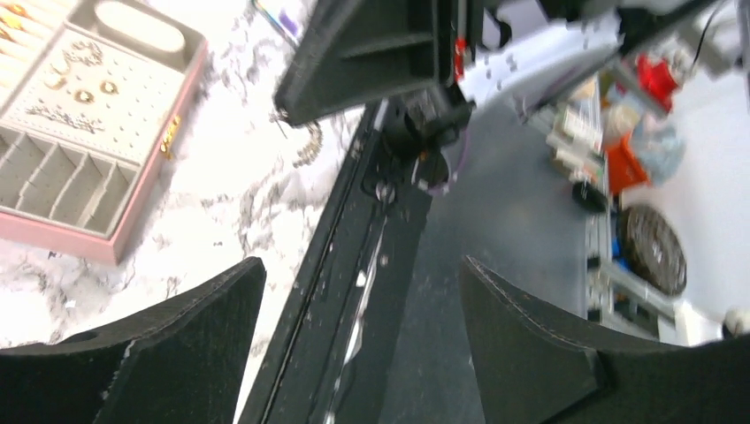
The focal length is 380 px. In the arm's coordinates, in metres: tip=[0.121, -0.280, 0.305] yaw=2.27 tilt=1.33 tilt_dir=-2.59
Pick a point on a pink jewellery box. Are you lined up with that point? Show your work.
Pink jewellery box: pixel (103, 83)
Spot straight below the gripper: (220, 338)
Offset right in the image ≈ -0.140 m
Offset up in the image ≈ 0.194 m
Image right, in the arm's axes = (cos(yaw), sin(yaw)) = (cos(2.27), sin(2.27)) = (-0.644, 0.765)
Image up, in the arm's axes = (-sin(yaw), cos(yaw)) = (-0.765, -0.644)
Move = offset right · image right + offset up · image up = -0.140 · (-0.644, 0.765) + 0.194 · (-0.765, -0.644) = (-0.058, -0.232) m
New position = tip + move = (0.121, -0.280) + (-0.058, -0.232) = (0.063, -0.512) m
Length of the move = √((-0.058)² + (-0.232)²) = 0.239 m
Lined up (within 0.02 m)? 0.239 ≥ 0.02, so no
